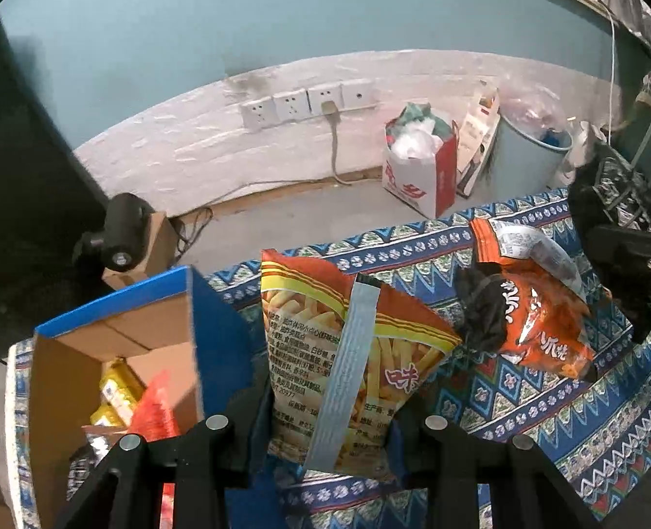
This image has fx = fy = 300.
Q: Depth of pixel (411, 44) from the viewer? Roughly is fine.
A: 22 inches
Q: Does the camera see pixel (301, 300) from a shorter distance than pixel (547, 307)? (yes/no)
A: Yes
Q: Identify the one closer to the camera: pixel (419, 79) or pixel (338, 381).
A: Pixel (338, 381)
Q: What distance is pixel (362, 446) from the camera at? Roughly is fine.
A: 3 inches
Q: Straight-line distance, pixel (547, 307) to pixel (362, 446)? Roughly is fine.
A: 9 inches
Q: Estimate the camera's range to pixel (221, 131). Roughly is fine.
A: 28 inches
